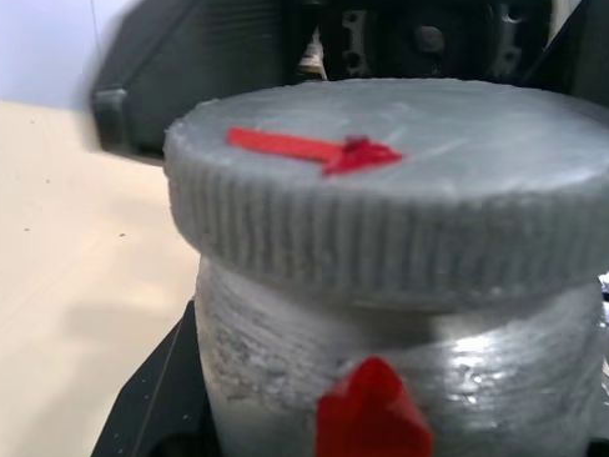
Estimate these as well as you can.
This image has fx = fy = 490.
Determine whether the spot at pixel (521, 54) is positioned at a distance of less than 50 mm from the camera. Return a boolean. false
Camera distance of the spot at pixel (345, 214)? roughly 52 mm
Using depth, how far is the spot at pixel (521, 54) from the lid at (408, 191)? roughly 69 mm
Assess if the spot at pixel (519, 3) is at a larger distance from the camera than the spot at pixel (222, 315). Return a boolean. true
depth check: the lid at (408, 191) beyond the spot at pixel (3, 300)? Return a boolean. false
depth of the spot at pixel (272, 53) roughly 97 mm
Estimate the distance from the camera to the spot at pixel (488, 23). roughly 100 mm
